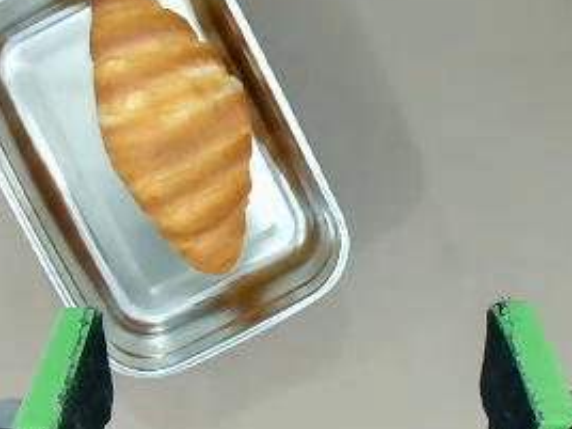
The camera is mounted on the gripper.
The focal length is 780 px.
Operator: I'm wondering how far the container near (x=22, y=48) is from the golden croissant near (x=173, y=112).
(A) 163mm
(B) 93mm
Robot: B
